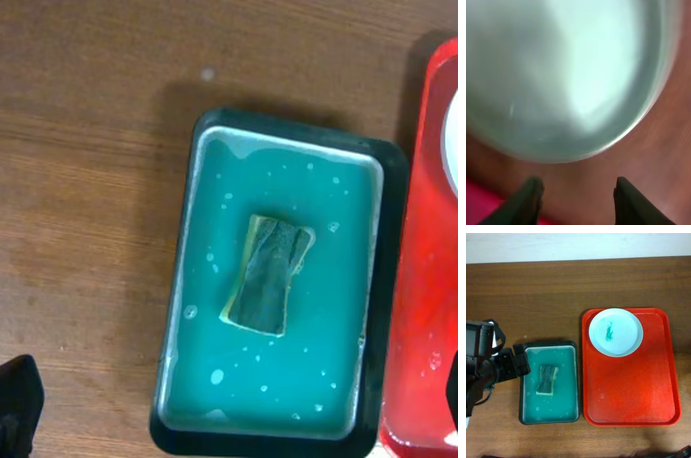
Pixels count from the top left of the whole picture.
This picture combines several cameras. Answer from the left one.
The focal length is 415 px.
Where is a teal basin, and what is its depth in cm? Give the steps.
Location: (390, 256)
Endpoints: (174, 277), (390, 309)
Apparent size = sqrt((390 - 174)^2 + (309 - 277)^2) = 218 px
Physical size: about 19.2 cm
Distance = focal length * physical size / apparent size = 415 * 19.2 / 218 = 36.6 cm
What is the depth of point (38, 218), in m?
0.330
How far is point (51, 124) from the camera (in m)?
0.336
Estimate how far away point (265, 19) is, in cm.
38.0
